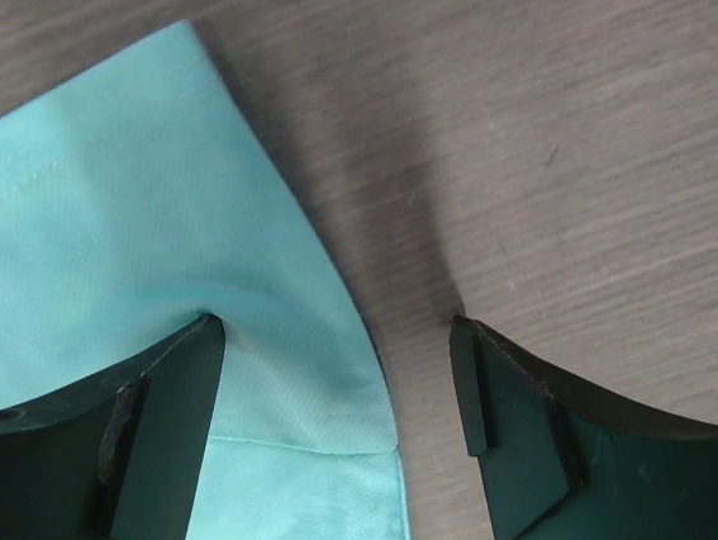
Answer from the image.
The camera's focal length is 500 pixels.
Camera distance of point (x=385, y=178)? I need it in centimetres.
13.8 centimetres
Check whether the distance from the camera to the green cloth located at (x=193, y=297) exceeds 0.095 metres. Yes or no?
yes
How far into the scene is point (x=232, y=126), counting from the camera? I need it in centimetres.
13.1 centimetres
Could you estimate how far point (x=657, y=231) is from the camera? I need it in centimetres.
14.7 centimetres
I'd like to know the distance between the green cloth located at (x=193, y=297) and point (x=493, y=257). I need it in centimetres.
9.0 centimetres
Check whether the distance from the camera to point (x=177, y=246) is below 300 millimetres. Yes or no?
yes
